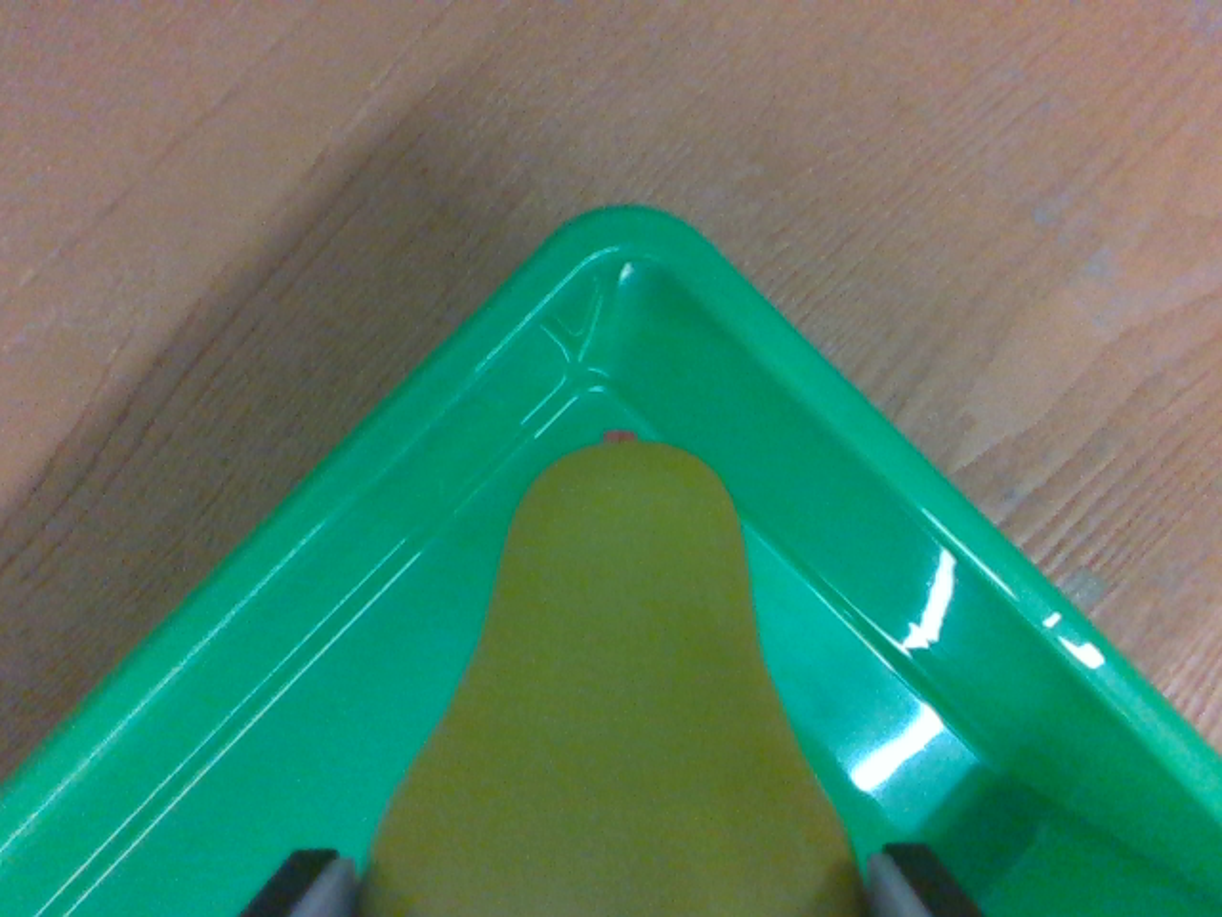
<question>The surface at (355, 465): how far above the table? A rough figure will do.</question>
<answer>The surface at (355, 465) is 13 centimeters above the table.</answer>
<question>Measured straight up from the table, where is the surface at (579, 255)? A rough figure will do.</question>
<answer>Measured up from the table, the surface at (579, 255) is at 13 centimeters.</answer>
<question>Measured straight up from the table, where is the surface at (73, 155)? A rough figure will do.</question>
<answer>The surface at (73, 155) is 0 centimeters above the table.</answer>
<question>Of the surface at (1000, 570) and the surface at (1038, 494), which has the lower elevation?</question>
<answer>Of the surface at (1000, 570) and the surface at (1038, 494), the surface at (1038, 494) is lower.</answer>
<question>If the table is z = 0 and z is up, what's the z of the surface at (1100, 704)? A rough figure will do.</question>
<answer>The surface at (1100, 704) is 12 centimeters above the table.</answer>
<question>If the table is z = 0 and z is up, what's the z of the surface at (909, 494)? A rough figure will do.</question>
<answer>Measured up from the table, the surface at (909, 494) is at 13 centimeters.</answer>
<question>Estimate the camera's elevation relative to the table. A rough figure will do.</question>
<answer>The camera is 39 centimeters above the table.</answer>
